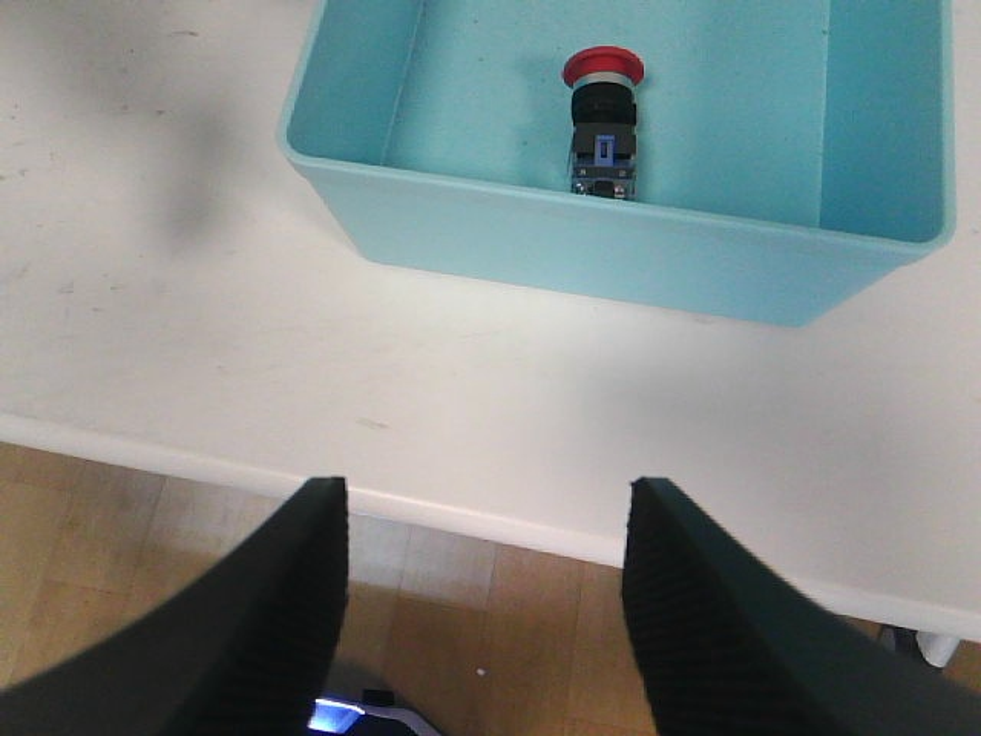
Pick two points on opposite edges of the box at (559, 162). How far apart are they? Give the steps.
Physical span: about 23.2 cm
Edges: (293, 162), (951, 162)
Span in the image = 951 - 293 = 658 px
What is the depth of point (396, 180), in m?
0.27
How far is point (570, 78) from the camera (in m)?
0.36
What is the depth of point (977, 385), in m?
0.35
